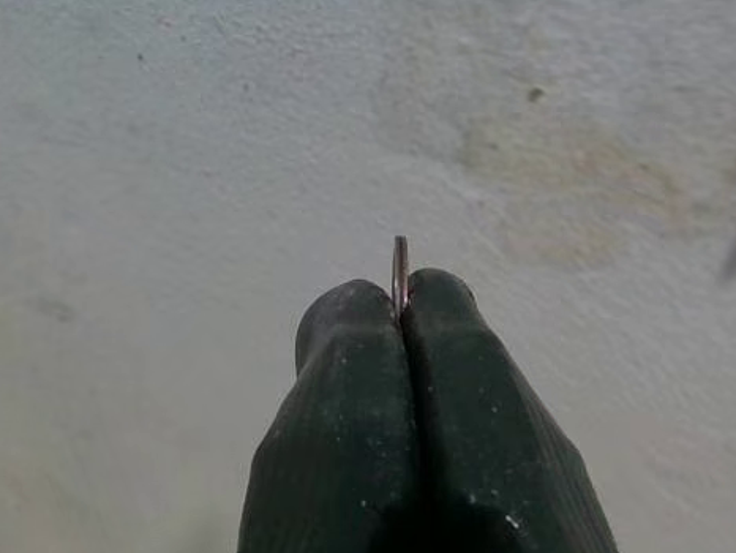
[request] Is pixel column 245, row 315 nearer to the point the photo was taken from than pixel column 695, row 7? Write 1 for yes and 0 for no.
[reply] 0
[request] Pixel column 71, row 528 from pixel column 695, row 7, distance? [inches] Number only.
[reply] 22.2
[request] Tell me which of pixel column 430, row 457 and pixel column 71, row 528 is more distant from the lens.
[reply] pixel column 71, row 528
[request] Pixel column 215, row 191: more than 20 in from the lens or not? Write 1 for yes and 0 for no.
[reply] 0
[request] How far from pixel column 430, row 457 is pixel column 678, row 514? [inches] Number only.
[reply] 9.3
